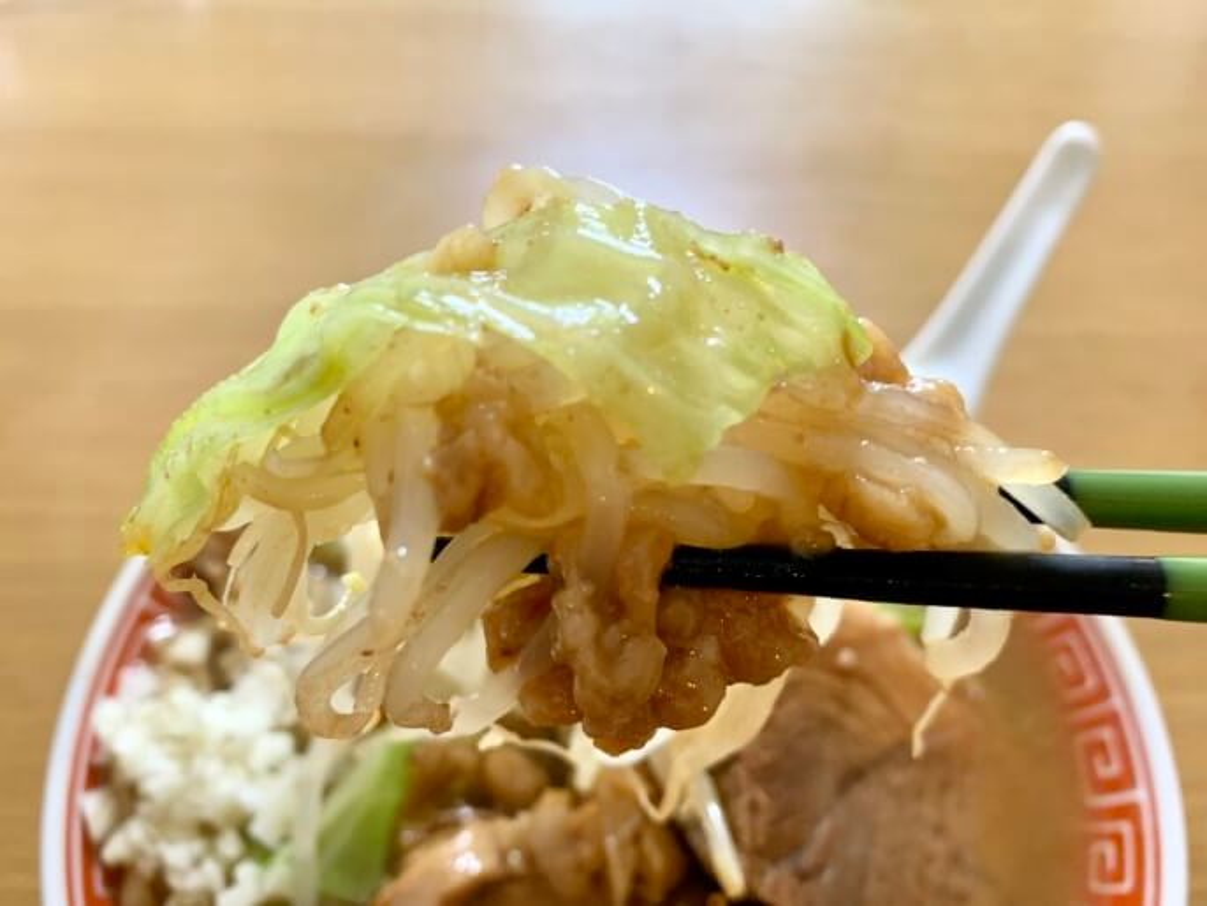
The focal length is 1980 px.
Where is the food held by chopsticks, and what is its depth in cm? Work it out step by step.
Pixel: (569, 465)
Edge pixels: (132, 514), (1054, 458)
Apparent size = √((1054 - 132)² + (514 - 458)²) = 924 px
Actual size ≈ 11.8 cm
Depth = focal length × actual size / apparent size = 1980 × 11.8 / 924 = 25.3 cm
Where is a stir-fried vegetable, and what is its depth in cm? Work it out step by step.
Pixel: (546, 298)
Edge pixels: (171, 430), (815, 271)
Apparent size = √((815 - 171)² + (430 - 271)²) = 663 px
Actual size ≈ 8.3 cm
Depth = focal length × actual size / apparent size = 1980 × 8.3 / 663 = 24.8 cm
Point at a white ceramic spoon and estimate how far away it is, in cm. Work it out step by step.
Pixel: (1002, 284)
Edge pixels: (924, 639), (1068, 122)
Apparent size = √((1068 - 924)² + (639 - 122)²) = 537 px
Actual size ≈ 10.8 cm
Depth = focal length × actual size / apparent size = 1980 × 10.8 / 537 = 39.8 cm
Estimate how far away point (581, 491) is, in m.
0.25
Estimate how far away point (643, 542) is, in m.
0.25
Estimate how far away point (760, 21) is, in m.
0.51
